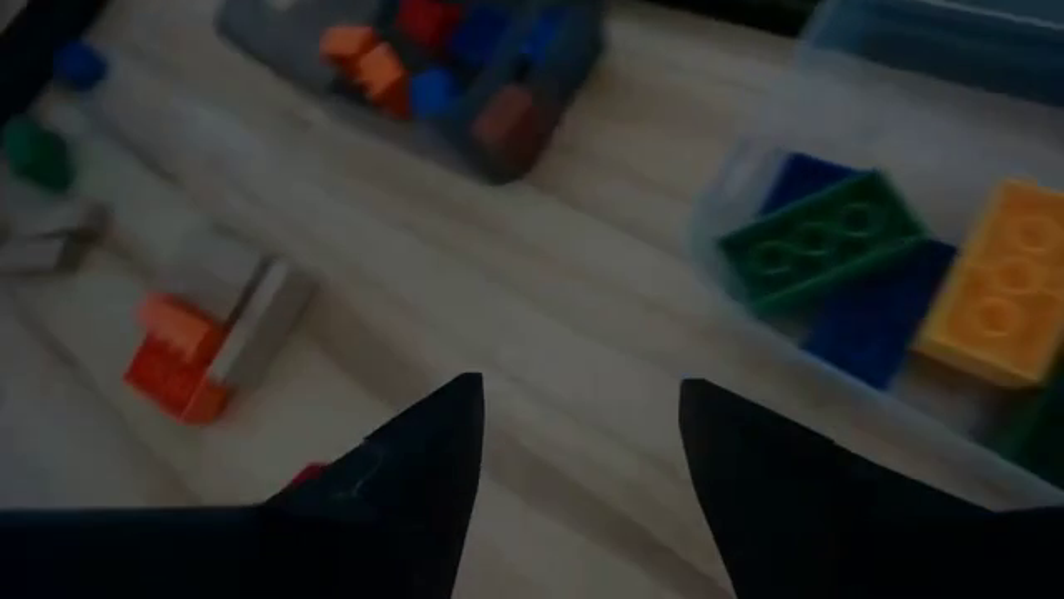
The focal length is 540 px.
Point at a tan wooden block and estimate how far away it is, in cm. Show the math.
Location: (271, 313)
Opposite edges: (228, 385), (297, 269)
Size in the image = √((297 - 228)² + (385 - 269)²) = 135 px
Physical size ≈ 7.6 cm
Distance = focal length × physical size / size in the image = 540 × 7.6 / 135 = 30.4 cm
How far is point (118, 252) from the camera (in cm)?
40.4
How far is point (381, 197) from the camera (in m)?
0.336
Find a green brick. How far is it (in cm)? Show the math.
Location: (848, 230)
Opposite edges: (803, 198), (841, 283)
Size in the image = √((841 - 803)² + (283 - 198)²) = 93 px
Physical size ≈ 3.3 cm
Distance = focal length × physical size / size in the image = 540 × 3.3 / 93 = 19.2 cm
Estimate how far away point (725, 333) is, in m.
0.246
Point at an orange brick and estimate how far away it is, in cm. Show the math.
Location: (175, 323)
Opposite edges: (171, 344), (191, 308)
Size in the image = √((191 - 171)² + (344 - 308)²) = 41 px
Physical size ≈ 2.4 cm
Distance = focal length × physical size / size in the image = 540 × 2.4 / 41 = 31.6 cm
